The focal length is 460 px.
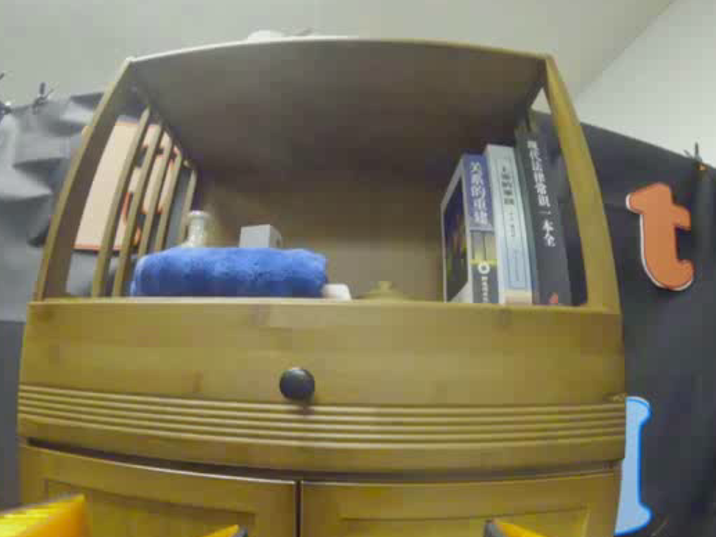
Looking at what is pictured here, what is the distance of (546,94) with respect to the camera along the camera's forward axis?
540mm

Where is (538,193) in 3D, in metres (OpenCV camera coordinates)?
(0.222, -0.114, 0.520)

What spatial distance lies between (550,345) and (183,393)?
29.4 cm

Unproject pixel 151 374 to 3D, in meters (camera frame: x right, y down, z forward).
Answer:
(-0.160, 0.087, 0.307)

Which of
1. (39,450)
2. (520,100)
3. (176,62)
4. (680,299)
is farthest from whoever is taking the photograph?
(680,299)

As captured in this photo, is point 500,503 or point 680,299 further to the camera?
point 680,299

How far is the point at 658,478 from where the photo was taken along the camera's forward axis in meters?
0.654

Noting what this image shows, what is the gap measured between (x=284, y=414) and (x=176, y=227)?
1.604 ft

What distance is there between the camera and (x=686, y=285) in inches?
32.32

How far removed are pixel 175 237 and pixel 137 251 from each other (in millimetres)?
110

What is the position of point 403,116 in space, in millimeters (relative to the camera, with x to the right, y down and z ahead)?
(67, -263, 639)

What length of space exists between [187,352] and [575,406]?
31.1 centimetres

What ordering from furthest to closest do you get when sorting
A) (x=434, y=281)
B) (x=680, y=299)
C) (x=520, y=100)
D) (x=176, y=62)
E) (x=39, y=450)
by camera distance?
(x=680, y=299)
(x=434, y=281)
(x=520, y=100)
(x=176, y=62)
(x=39, y=450)

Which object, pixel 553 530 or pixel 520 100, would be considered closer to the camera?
pixel 553 530

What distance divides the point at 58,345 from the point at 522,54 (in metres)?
0.653

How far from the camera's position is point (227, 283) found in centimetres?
34.7

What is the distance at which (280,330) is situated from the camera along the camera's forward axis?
0.328m

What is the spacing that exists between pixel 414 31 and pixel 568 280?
218.4 cm

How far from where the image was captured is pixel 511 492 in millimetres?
289

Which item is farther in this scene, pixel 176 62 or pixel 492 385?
pixel 176 62

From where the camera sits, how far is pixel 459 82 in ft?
1.869

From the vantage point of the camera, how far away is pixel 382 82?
574mm

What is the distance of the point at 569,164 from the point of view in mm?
475
